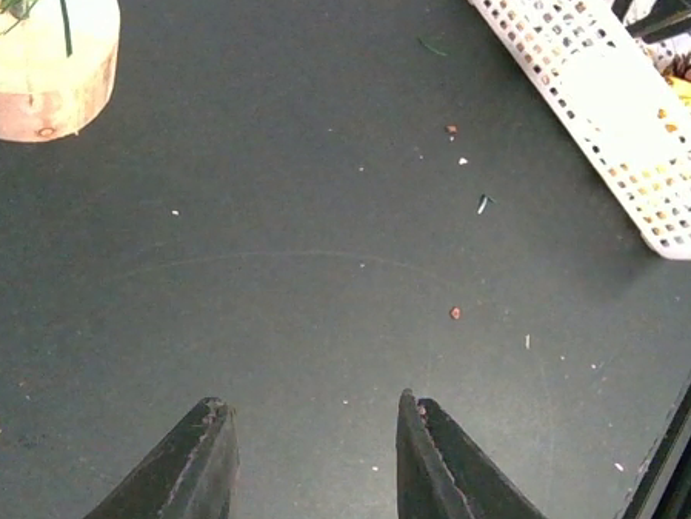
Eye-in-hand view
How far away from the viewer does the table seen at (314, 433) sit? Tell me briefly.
32.6 cm or so.
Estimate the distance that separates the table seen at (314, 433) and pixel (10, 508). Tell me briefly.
About 14.6 cm, straight-line.
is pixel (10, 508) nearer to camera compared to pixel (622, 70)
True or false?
true
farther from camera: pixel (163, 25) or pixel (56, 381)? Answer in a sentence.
The more distant is pixel (163, 25).
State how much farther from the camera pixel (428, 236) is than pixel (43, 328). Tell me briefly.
About 10.3 cm further away.
